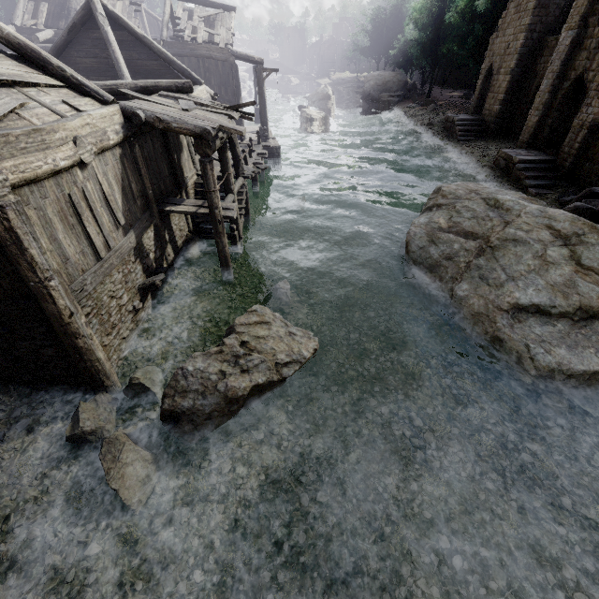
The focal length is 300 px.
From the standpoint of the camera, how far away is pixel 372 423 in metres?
7.35

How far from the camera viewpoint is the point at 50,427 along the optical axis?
6.79 m

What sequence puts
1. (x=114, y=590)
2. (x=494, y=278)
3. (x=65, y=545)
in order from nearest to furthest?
(x=114, y=590)
(x=65, y=545)
(x=494, y=278)

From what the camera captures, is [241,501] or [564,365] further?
[564,365]

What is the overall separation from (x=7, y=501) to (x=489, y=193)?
16103 millimetres

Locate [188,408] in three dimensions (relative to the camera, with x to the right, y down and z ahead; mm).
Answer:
(-2380, 2339, 6426)

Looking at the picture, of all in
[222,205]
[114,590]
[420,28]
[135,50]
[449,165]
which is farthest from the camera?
[420,28]

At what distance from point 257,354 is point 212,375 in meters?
1.13

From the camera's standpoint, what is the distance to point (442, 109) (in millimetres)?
35469

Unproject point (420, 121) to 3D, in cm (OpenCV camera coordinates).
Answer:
(1375, -2022, 3397)

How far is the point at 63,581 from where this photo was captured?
4.98m

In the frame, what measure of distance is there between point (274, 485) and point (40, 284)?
606cm

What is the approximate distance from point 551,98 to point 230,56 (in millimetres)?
21846

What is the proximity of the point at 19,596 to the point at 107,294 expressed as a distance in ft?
18.7

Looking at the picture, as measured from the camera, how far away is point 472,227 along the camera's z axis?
1073cm

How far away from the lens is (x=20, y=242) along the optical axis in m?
5.21

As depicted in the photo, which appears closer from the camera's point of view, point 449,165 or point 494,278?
point 494,278

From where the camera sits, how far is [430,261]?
1114cm

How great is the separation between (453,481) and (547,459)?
2.36 metres

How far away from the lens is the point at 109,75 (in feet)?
49.6

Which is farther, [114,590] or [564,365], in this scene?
[564,365]

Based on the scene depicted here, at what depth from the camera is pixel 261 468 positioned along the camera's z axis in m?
6.54

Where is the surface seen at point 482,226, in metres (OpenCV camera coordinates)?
(6.40, -2.54, 10.47)
